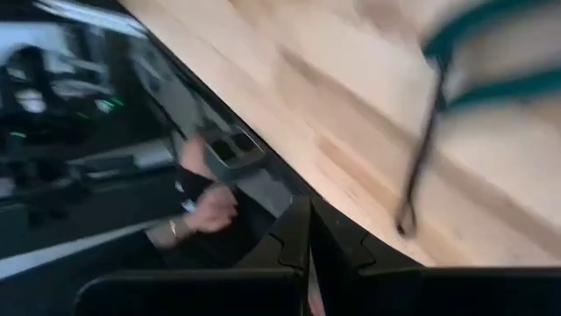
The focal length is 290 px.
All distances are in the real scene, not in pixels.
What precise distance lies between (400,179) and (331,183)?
0.07 m

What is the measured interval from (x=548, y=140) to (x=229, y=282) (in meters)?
0.17

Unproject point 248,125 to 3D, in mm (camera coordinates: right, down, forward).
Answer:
(-42, -37, 318)

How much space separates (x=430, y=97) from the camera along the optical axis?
16.7cm

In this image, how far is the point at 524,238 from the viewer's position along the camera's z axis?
15.3 cm

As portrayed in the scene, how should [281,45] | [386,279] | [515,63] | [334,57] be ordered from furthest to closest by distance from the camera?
[281,45] → [334,57] → [515,63] → [386,279]

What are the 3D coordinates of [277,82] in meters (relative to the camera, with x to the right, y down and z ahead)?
(-0.008, -0.071, 0.263)

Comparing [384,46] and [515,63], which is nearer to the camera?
[515,63]

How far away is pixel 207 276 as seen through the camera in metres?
0.03

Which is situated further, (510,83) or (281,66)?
(281,66)

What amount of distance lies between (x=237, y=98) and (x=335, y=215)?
0.26 meters

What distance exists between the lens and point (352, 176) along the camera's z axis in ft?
0.75

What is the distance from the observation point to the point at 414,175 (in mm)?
190

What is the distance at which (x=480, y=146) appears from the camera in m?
0.15

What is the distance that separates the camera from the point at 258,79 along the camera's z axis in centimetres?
28.2

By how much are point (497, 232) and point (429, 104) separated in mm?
83

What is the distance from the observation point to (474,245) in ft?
0.57

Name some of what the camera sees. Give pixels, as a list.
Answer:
- trailing cord [421,150]
